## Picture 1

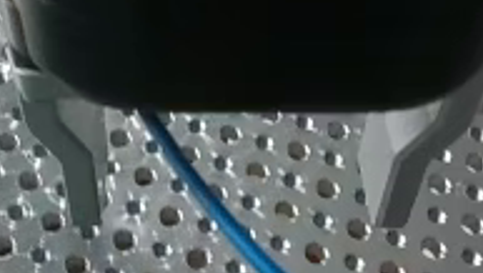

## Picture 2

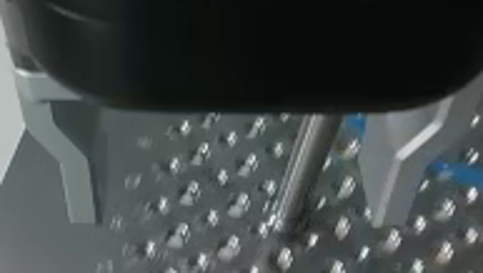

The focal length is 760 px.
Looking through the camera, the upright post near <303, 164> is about 262 mm away.
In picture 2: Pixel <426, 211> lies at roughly 311 mm from the camera.
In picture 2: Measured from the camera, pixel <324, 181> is 313 mm away.
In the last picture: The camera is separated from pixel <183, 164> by 307 mm.
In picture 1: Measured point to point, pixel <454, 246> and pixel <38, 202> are 159 mm apart.
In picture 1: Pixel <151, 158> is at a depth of 299 mm.
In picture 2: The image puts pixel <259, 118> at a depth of 326 mm.
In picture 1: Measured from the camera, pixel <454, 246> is 295 mm away.
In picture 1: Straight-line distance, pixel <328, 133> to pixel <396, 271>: 62 mm.
